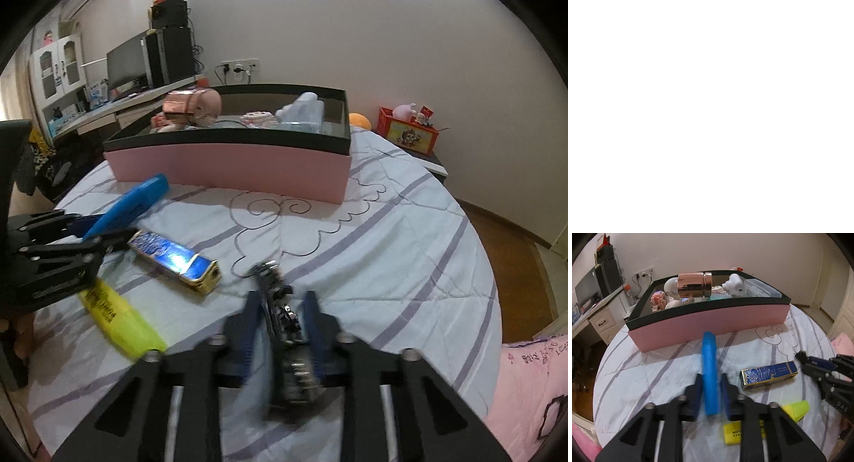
Question: What's the as-the-crow-flies distance from the striped quilt at (390, 248) to the yellow highlighter at (121, 319)? Give it in centimeters. Leave out the unit.
Answer: 17.8

Question: Tell me which of the yellow highlighter at (121, 319) and the striped quilt at (390, 248) sits nearer to the lens.
Answer: yellow highlighter

Question: What is the depth value of the black hair clip at (281, 312)? Give it in centimeters. Leave out the unit.
Answer: 10.6

Question: Compare the depth of the spot at pixel (129, 112) and the spot at pixel (208, 173); which is closer to the camera?
Answer: spot at pixel (208, 173)

Question: camera to the spot at pixel (413, 297) distance pls
Give it in centimeters. Leave out the unit.
Answer: 11.5

